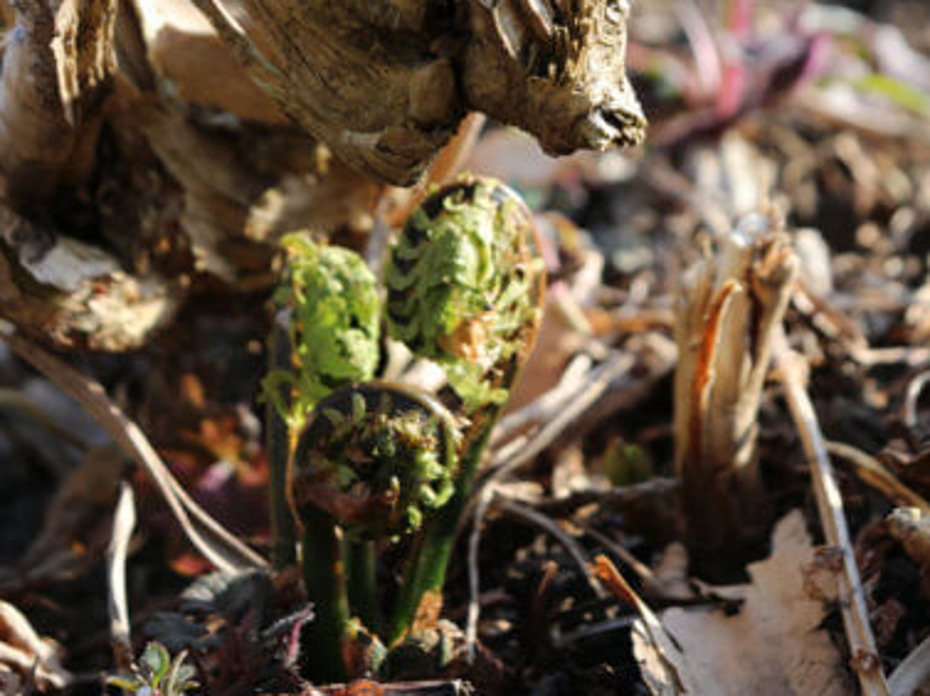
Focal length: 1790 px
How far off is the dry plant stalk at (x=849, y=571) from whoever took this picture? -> about 28 centimetres
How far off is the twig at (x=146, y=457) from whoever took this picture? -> about 31 centimetres
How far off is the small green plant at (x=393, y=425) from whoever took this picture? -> about 26 centimetres
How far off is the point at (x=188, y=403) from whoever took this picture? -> about 33 centimetres
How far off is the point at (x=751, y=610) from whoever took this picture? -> about 29 centimetres
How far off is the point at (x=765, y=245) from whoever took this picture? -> about 29 centimetres
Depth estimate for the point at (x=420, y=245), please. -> about 27 centimetres
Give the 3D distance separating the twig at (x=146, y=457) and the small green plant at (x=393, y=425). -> about 7 centimetres
